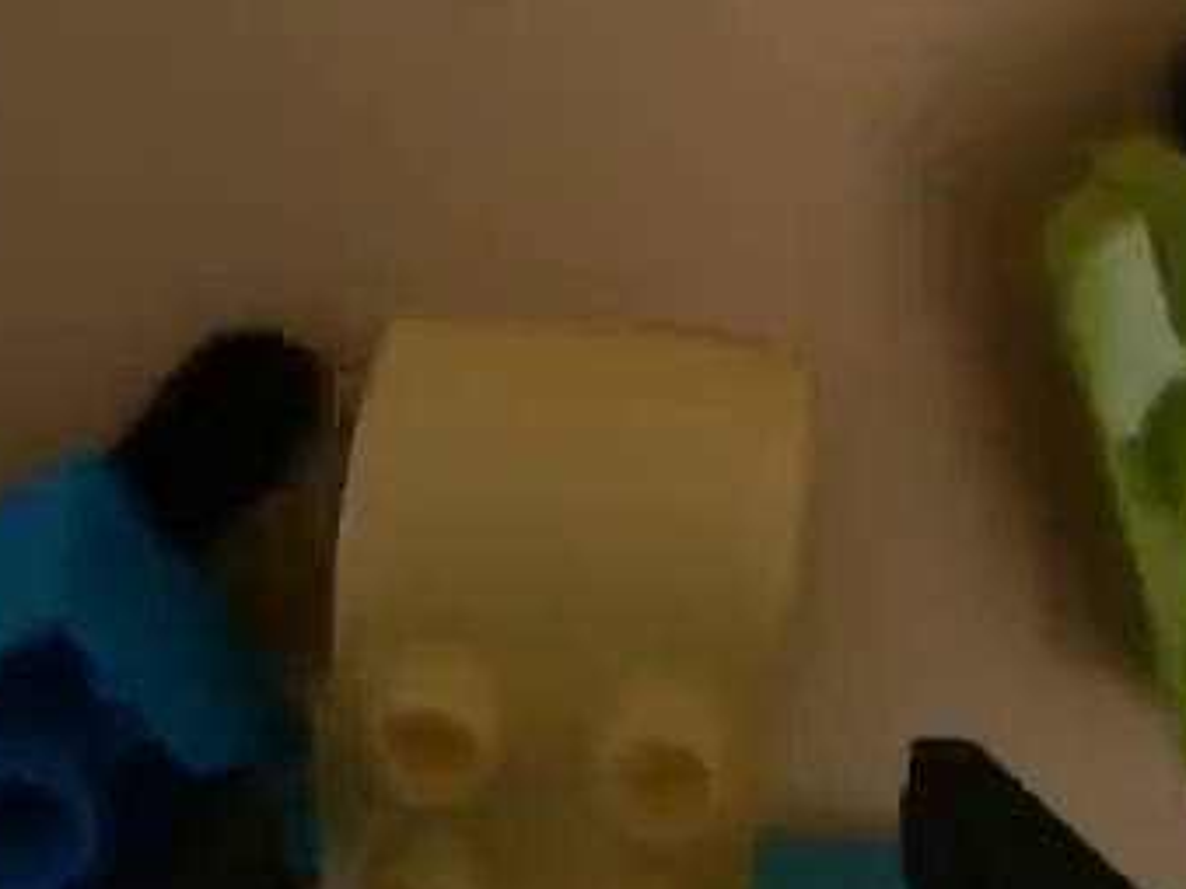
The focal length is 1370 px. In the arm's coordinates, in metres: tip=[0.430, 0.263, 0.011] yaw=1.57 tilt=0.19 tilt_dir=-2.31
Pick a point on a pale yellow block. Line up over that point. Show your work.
Pale yellow block: pixel (565, 530)
Spot straight below the gripper: (600, 824)
Gap right in the image ≈ -0.002 m
Gap up in the image ≈ 0.020 m
Image right, in the arm's axes = (cos(yaw), sin(yaw)) = (cos(1.57), sin(1.57)) = (0.001, 1.000)
Image up, in the arm's axes = (-sin(yaw), cos(yaw)) = (-1.000, 0.001)
Move = gap right × image right + gap up × image up = -0.002 × (0.001, 1.000) + 0.020 × (-1.000, 0.001) = (-0.020, -0.002) m
New position = tip + move = (0.430, 0.263) + (-0.020, -0.002) = (0.410, 0.261) m
Distance to move = √((-0.020)² + (-0.002)²) = 0.02010 m
Lined up before the move (within 0.02 m)? 0.02010 ≥ 0.02, so no
